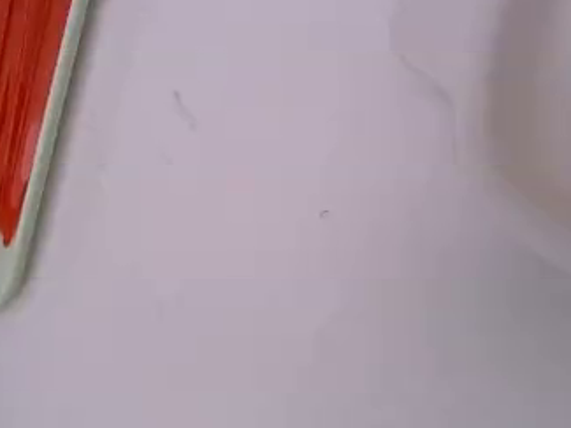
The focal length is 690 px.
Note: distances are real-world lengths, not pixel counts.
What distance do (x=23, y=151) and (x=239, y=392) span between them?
139 mm

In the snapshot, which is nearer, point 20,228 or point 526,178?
point 526,178

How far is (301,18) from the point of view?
260mm

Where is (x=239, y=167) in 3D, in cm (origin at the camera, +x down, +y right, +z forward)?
(-1.8, -1.8, 26.9)

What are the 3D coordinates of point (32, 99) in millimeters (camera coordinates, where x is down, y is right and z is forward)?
(-50, -109, 293)

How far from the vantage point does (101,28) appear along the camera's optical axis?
289 mm

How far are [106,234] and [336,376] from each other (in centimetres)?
11.3

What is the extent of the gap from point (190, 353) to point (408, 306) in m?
0.091

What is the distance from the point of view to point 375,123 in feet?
0.824

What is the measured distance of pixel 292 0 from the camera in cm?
26.1

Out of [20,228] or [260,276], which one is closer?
[260,276]

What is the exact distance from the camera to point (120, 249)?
0.288m

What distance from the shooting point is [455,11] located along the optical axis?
200mm

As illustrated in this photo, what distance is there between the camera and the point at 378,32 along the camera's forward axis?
25.0cm

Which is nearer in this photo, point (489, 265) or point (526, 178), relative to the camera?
point (526, 178)

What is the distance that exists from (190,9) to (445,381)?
6.78 inches

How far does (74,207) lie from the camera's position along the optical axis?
29.5 centimetres

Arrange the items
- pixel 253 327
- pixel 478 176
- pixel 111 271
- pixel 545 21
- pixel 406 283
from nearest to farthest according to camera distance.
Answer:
1. pixel 478 176
2. pixel 545 21
3. pixel 406 283
4. pixel 253 327
5. pixel 111 271

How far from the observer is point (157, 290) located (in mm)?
282

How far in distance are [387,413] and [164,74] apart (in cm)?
15.8

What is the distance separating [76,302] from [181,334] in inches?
2.08

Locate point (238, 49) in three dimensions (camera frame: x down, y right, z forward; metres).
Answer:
(-0.064, -0.019, 0.269)

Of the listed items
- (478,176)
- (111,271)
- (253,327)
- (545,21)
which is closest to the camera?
(478,176)
